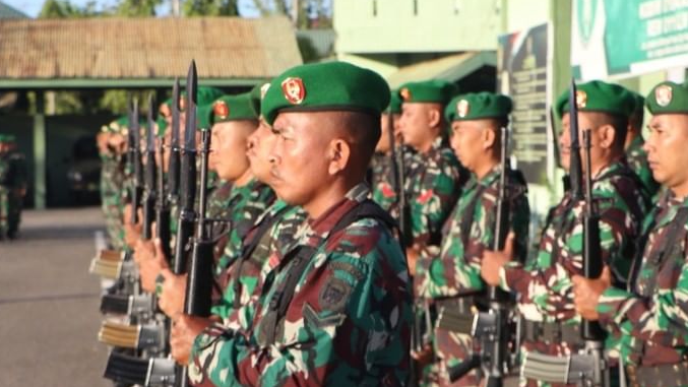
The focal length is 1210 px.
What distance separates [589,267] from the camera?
481 cm

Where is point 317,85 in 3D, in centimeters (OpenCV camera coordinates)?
(-7, -28, 313)

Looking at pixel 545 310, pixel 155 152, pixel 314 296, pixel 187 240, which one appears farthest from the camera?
pixel 155 152

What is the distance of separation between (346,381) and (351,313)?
0.17 m

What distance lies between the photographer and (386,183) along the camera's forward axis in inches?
305

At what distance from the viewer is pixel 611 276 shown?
193 inches

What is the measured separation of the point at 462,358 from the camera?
19.9 ft

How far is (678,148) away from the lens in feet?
15.1

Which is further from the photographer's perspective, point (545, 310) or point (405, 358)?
point (545, 310)

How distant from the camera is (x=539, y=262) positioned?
5.31m

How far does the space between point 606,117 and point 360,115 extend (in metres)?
2.59

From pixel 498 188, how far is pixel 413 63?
19.5 meters

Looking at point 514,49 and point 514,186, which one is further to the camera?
point 514,49

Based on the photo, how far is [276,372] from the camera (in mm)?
2917

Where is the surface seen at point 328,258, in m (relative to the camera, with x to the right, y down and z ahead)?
(-0.04, 0.16, 2.99)

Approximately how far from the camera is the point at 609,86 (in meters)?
5.58

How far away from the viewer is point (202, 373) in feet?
10.1

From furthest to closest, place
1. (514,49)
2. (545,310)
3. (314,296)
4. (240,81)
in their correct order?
(240,81), (514,49), (545,310), (314,296)

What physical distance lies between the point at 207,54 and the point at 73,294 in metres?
16.1

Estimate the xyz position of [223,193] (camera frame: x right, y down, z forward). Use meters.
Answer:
(-0.58, 0.00, 5.83)

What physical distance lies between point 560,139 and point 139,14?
49980 mm

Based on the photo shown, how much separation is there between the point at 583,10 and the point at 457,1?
11.7 metres

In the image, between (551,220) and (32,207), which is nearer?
(551,220)
